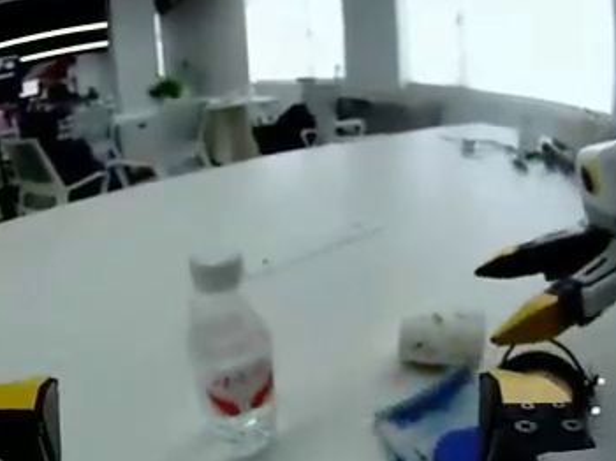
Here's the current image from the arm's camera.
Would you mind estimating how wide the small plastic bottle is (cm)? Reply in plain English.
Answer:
Somewhere near 5.1 centimeters.
